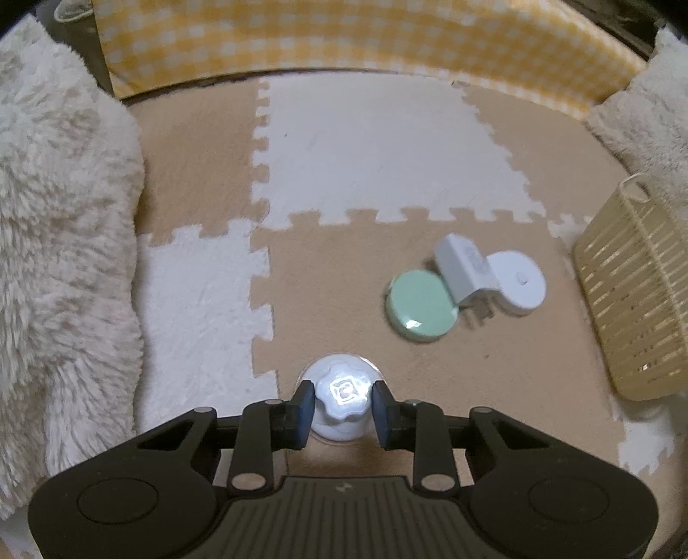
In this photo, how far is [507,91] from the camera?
15.52 inches

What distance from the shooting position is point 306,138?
28.7 cm

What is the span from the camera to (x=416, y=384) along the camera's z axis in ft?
0.654

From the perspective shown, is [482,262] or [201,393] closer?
[201,393]

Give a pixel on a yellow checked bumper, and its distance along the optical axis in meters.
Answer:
[345, 38], 0.309 meters

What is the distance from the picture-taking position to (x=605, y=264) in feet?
0.676

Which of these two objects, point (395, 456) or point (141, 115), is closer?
point (395, 456)

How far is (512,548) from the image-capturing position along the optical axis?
0.038 metres

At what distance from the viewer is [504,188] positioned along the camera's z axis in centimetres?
28.7

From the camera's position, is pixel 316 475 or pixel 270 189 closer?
pixel 316 475

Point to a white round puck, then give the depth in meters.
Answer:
(520,282), 0.221 meters

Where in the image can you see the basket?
[632,293]

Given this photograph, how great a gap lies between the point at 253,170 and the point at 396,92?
23.6cm

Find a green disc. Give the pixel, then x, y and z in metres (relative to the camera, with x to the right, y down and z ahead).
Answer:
(419, 311), at (0.050, -0.001, 0.205)

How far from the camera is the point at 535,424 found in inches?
7.60

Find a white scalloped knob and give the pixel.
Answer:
[342, 386]

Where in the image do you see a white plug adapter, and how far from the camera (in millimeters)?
(461, 268), 202 millimeters

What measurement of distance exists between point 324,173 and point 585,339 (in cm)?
27.9

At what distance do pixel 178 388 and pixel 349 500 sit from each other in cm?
16.6

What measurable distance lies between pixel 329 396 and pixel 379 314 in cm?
8.2

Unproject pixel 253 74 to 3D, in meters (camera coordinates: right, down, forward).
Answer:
(-0.126, -0.337, 0.346)

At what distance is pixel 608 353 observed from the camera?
0.692 feet

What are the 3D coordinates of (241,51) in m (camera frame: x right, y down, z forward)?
(-0.135, -0.346, 0.301)
